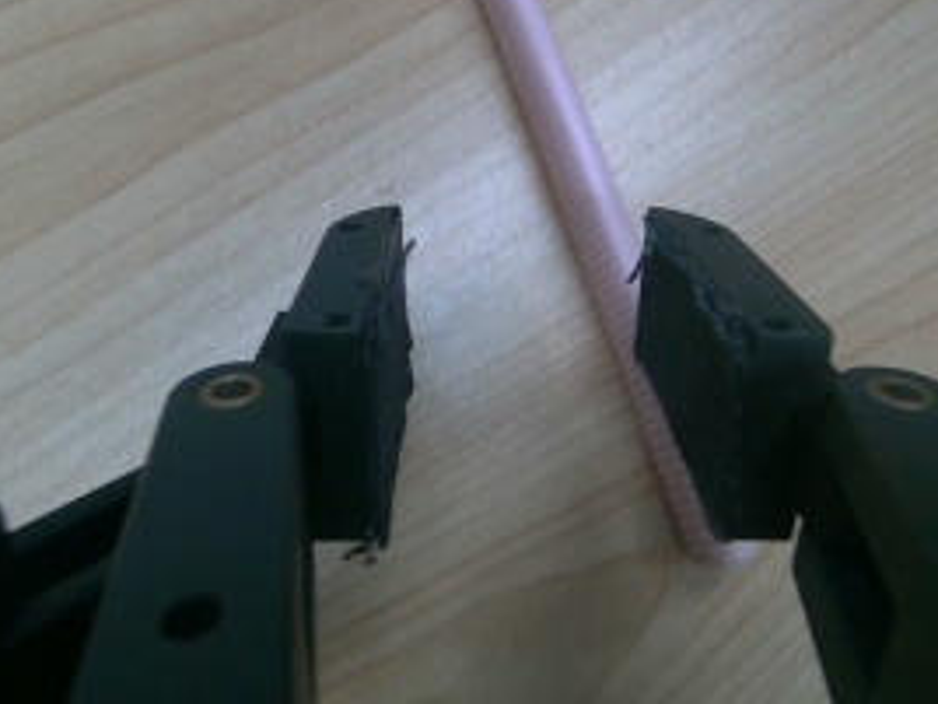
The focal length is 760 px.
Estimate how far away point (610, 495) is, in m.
0.122
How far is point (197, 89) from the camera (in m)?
0.136
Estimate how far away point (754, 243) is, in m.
0.138
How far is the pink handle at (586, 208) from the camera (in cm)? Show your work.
True size ≈ 1.0 cm
Edge pixels: (564, 217), (620, 196)
Apparent size = √((620 − 564)² + (217 − 196)²) = 60 px
Distance = focal length × true size / apparent size = 760 × 1.0 / 60 = 12.7 cm
